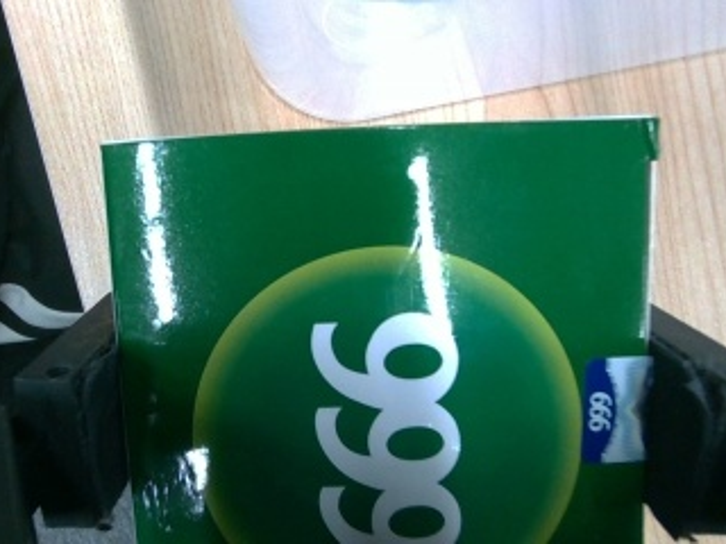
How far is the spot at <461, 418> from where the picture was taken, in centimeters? Roughly 7.3 cm.
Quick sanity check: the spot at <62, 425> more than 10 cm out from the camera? No
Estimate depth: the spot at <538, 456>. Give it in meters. It's 0.075 m away.
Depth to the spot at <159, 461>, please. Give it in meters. The depth is 0.072 m.
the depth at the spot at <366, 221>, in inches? Its depth is about 2.7 in.
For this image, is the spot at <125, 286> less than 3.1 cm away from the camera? No
